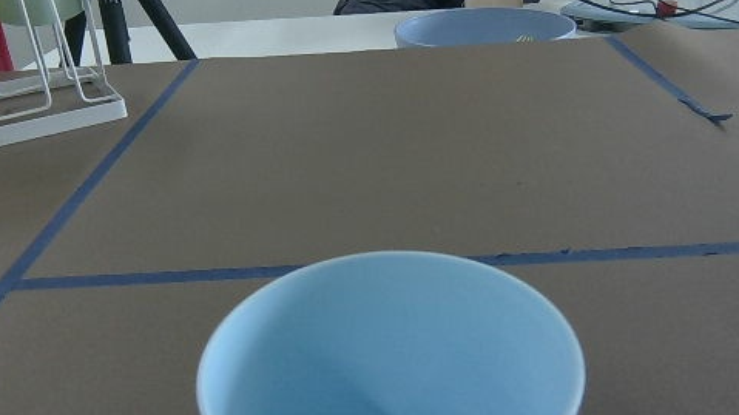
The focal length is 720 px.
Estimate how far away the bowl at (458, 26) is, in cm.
79.3
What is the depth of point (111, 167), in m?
0.466
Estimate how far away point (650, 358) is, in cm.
26.9
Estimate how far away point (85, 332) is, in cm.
30.4
